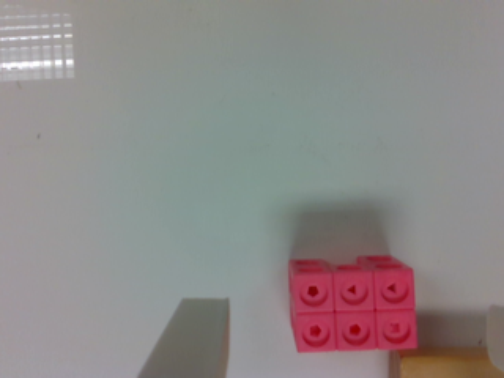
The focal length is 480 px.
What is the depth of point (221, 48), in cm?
26.9
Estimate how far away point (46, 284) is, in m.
0.273
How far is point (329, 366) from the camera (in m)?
0.274
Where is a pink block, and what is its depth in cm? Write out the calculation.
Position in the image: (396, 326)
Endpoints: (377, 329), (416, 329)
Apparent span = 416 - 377 = 39 px
True span ≈ 1.9 cm
Distance = focal length × true span / apparent span = 480 × 1.9 / 39 = 23.4 cm
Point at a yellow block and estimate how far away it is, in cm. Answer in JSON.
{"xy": [429, 363], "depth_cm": 25.5}
